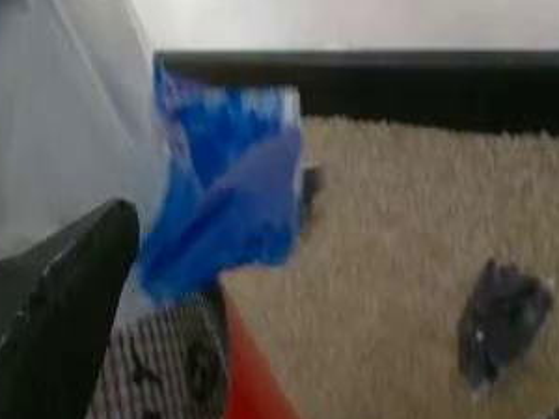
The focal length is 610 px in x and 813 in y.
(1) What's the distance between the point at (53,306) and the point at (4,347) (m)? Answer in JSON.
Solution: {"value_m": 0.011}
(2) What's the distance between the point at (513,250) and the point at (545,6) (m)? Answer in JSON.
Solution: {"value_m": 0.107}
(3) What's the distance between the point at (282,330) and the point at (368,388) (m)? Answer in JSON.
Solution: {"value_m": 0.078}
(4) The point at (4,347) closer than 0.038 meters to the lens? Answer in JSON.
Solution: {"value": false}
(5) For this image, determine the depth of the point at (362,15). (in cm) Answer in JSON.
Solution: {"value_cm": 41.8}
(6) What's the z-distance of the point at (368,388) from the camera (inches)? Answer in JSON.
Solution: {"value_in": 14.0}
